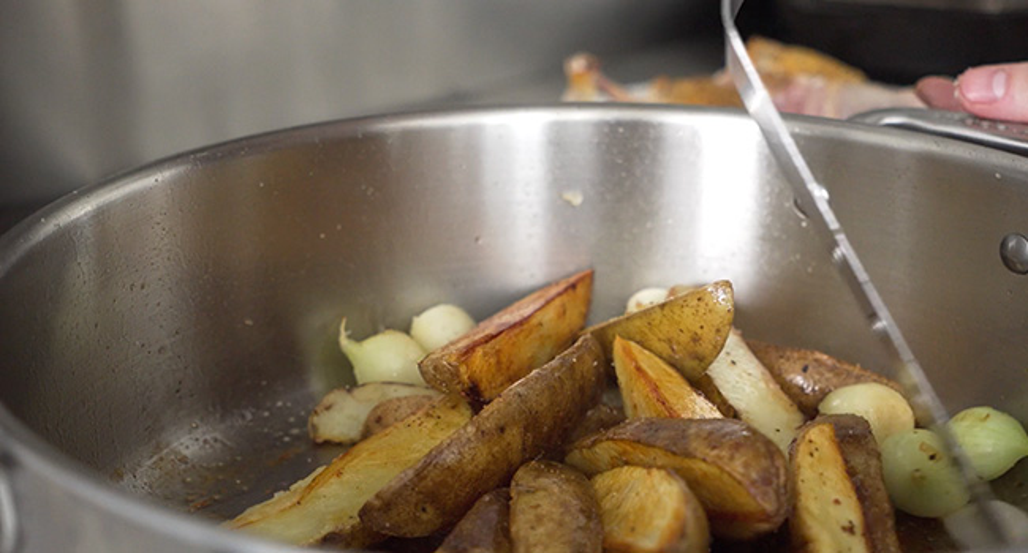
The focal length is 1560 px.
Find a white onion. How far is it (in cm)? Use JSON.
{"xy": [872, 408], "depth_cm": 50.2}
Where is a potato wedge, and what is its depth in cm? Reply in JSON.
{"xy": [491, 446], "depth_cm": 42.6}
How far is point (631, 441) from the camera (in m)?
0.409
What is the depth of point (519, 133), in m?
0.570
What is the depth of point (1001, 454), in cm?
48.9
